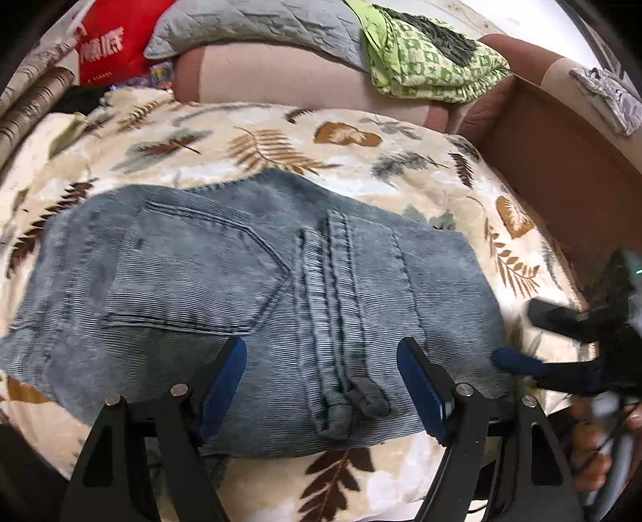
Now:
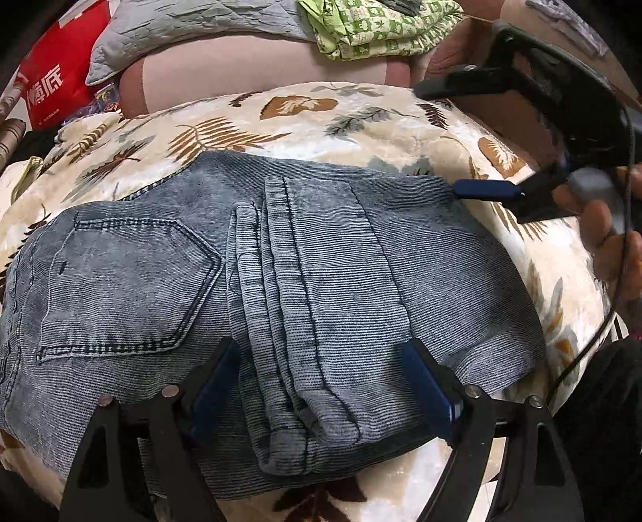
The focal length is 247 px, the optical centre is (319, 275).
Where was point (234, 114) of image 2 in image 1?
[290, 130]
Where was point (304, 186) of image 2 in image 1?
[358, 225]
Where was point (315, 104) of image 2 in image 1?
[361, 138]
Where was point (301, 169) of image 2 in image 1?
[356, 208]
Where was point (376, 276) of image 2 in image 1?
[404, 306]
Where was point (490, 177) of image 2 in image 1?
[500, 236]
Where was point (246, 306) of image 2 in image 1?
[312, 311]
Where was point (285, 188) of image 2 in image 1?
[344, 224]
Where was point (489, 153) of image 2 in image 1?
[503, 213]
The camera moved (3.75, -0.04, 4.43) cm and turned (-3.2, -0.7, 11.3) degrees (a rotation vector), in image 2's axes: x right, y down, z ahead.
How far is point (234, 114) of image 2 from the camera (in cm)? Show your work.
In image 1: (290, 130)
Lens distortion: too large to triangulate
Estimated depth: about 30.8 cm
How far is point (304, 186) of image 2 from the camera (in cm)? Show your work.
In image 1: (358, 225)
Lens distortion: small
Corrected for the turn = (358, 225) rotated by (3.2, 0.7, -11.3) degrees = (350, 203)
Shift in x = 350 - 304 = 46 px
Pixels from centre = 350 - 319 = 31 px
Depth = (focal length * move right - pixels from centre * move ahead) / shift = (247 * 3.75 - 31 * 4.43) / 46 = (926.25 - 137.33) / 46 = 788.92 / 46 = 17.2 cm
